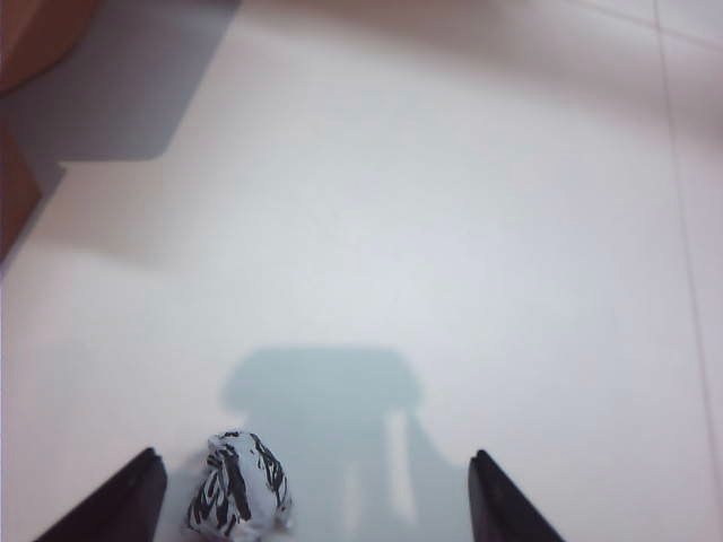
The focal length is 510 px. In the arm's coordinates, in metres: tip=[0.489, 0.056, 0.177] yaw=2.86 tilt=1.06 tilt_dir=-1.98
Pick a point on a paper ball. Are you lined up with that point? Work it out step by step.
Paper ball: at (238, 487)
Spot straight below the gripper: (279, 509)
Offset right in the image ≈ -0.016 m
Offset up in the image ≈ 0.006 m
Image right, in the arm's axes = (cos(yaw), sin(yaw)) = (cos(2.86), sin(2.86)) = (-0.961, 0.278)
Image up, in the arm's axes = (-sin(yaw), cos(yaw)) = (-0.278, -0.961)
Move = offset right · image right + offset up · image up = -0.016 · (-0.961, 0.278) + 0.006 · (-0.278, -0.961) = (0.014, -0.010) m
New position = tip + move = (0.489, 0.056) + (0.014, -0.010) = (0.503, 0.046) m
Distance to move = √(0.014² + (-0.010)²) = 0.017 m
Lined up (within 0.02 m)? 0.017 < 0.02, so yes
